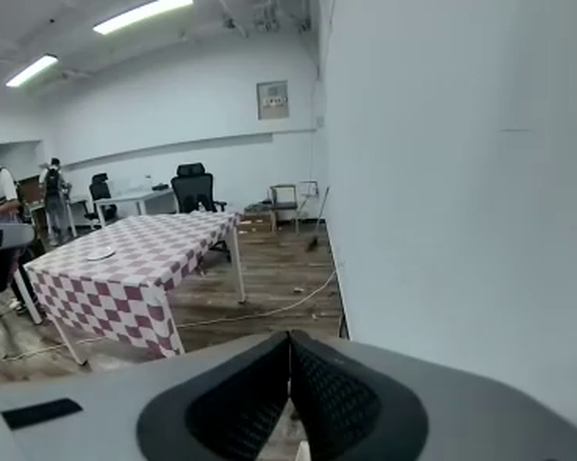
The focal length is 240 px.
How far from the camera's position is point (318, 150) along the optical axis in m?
3.367

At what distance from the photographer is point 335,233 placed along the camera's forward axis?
2.256 metres

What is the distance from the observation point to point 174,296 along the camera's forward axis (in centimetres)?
200.3

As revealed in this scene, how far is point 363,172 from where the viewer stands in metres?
0.985

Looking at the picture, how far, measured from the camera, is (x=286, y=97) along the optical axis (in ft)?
10.320

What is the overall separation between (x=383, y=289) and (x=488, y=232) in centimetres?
53.2

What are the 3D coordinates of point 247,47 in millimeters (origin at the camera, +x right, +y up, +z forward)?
(-612, 2696, 2926)

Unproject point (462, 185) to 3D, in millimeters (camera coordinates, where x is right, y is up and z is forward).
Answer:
(264, 67, 309)

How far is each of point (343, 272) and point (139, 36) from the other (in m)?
4.183

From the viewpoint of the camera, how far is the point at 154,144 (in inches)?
135.69

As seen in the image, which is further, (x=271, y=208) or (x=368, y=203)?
(x=271, y=208)

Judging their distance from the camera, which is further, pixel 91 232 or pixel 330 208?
pixel 91 232

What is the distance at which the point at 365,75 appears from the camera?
2.567 ft

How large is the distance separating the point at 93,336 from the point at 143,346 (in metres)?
1.038

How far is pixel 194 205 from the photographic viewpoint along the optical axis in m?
2.737

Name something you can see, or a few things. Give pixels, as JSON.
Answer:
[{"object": "dustpan", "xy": [299, 460]}]

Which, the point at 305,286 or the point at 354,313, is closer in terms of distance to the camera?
the point at 354,313

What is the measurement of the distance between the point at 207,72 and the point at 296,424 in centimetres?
411.4
